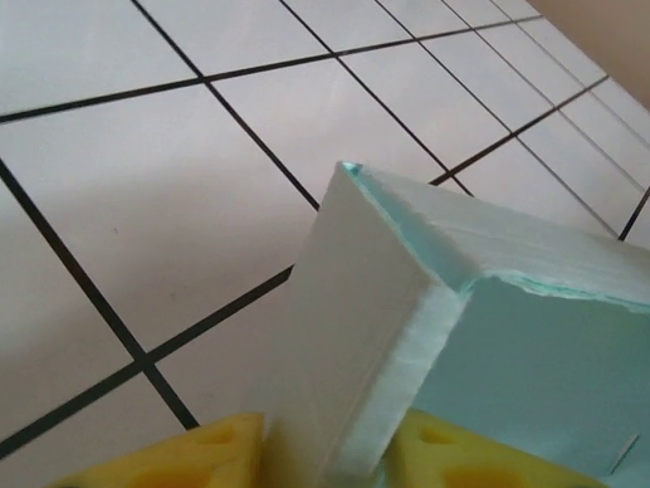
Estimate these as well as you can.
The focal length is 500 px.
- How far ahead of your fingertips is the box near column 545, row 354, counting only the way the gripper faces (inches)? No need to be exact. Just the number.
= 2
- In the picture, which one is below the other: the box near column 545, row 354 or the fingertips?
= the fingertips
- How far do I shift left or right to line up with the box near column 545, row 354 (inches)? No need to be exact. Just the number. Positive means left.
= -3
